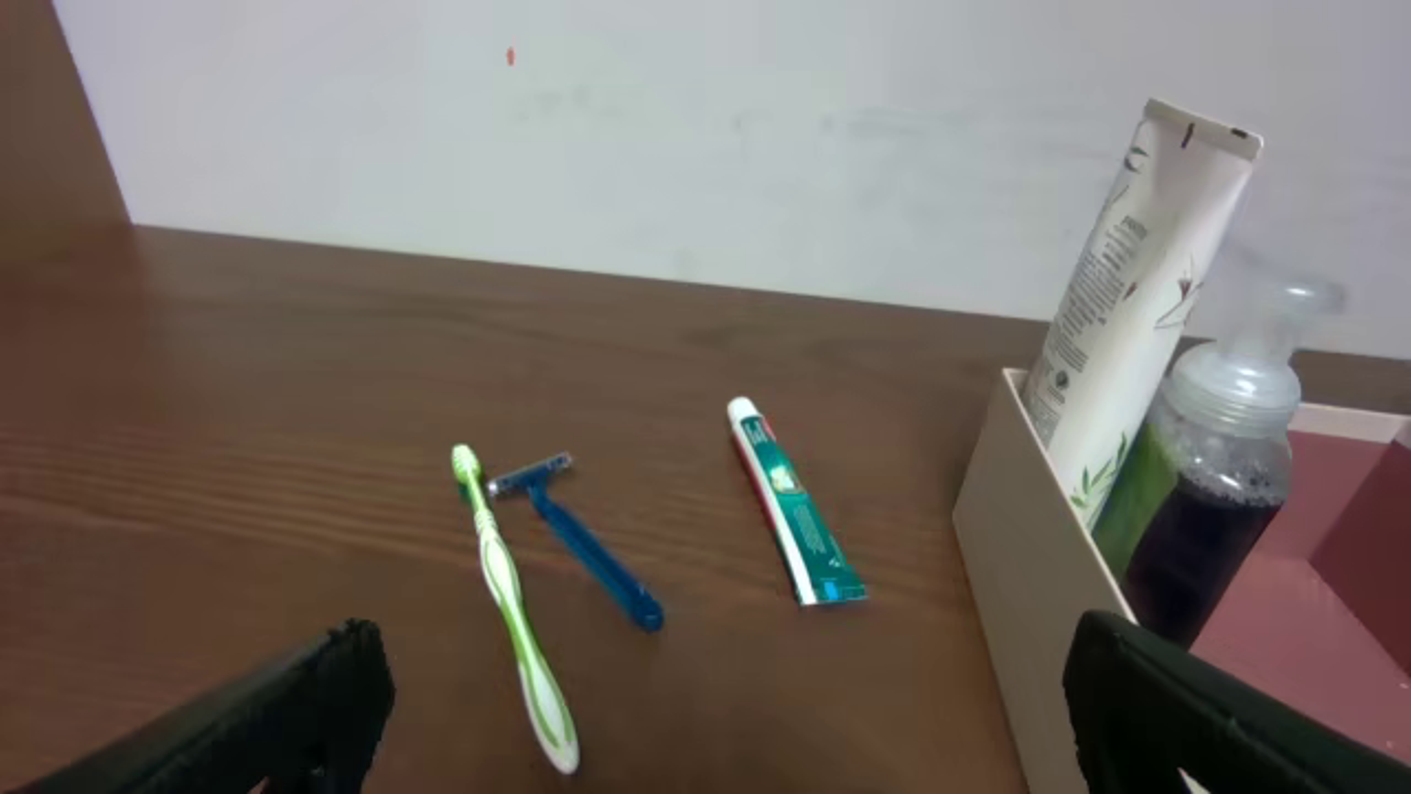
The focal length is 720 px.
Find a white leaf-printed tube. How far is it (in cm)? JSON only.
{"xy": [1187, 164], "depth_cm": 24.3}
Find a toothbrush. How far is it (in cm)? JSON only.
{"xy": [545, 706], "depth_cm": 25.5}
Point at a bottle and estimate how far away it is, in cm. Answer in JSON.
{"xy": [1198, 497], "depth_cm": 27.0}
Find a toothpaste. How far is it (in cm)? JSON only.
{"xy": [821, 572], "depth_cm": 32.5}
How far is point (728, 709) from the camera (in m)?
0.273
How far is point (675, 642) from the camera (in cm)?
29.8
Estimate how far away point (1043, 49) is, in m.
0.503
